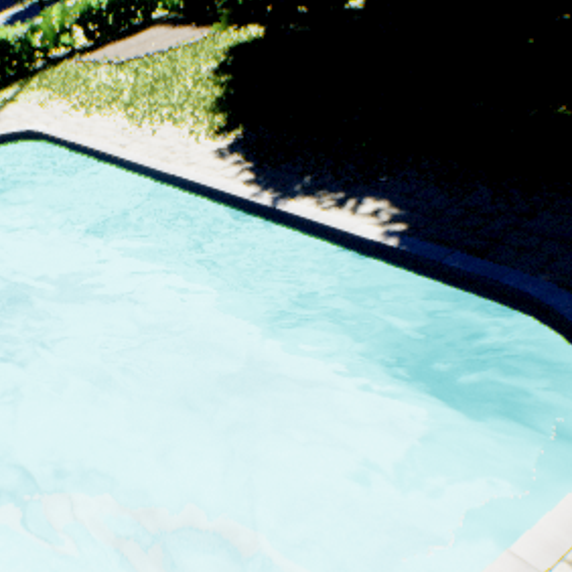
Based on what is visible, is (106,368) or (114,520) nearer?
(114,520)

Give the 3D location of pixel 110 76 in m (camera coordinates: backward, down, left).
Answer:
(-23.17, -7.55, 6.39)

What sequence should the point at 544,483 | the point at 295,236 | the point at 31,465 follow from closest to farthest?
the point at 544,483, the point at 31,465, the point at 295,236

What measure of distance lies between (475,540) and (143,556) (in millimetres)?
4125

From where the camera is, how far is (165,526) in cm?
874

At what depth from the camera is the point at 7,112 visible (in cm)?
2227

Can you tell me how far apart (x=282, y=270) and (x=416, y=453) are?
4.53m

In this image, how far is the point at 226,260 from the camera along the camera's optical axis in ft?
46.0

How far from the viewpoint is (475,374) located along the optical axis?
993 cm

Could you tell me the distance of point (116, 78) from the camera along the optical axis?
22.7m

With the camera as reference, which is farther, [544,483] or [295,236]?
[295,236]

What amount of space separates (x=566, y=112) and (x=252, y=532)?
8992 mm

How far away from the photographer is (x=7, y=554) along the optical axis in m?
8.68

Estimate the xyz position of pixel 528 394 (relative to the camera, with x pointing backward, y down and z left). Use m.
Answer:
(-9.29, 1.46, -3.07)

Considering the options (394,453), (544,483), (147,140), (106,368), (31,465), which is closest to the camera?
(544,483)

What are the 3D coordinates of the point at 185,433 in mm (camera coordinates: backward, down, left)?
(-10394, 2413, 1664)

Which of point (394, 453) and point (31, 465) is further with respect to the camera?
point (31, 465)

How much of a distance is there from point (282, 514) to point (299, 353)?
360 centimetres

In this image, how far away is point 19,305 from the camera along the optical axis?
15.8 metres

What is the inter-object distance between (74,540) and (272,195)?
22.3 feet

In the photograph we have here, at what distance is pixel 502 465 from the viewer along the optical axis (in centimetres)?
886

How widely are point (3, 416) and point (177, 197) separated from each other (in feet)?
19.8

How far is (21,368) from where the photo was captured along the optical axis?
516 inches
